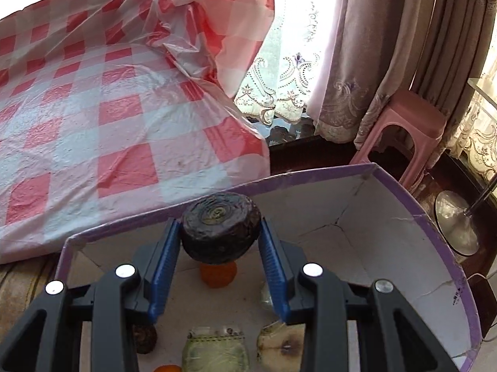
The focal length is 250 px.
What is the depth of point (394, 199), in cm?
20.0
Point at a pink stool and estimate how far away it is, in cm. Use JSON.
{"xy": [408, 110], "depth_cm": 73.6}
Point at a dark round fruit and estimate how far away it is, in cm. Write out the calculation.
Location: (220, 226)
Opposite edges: (180, 228), (259, 228)
Apparent span = 259 - 180 = 79 px
Physical span ≈ 3.6 cm
Distance = focal length × physical span / apparent span = 250 × 3.6 / 79 = 11.4 cm
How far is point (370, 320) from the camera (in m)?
0.057
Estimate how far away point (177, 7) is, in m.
0.305
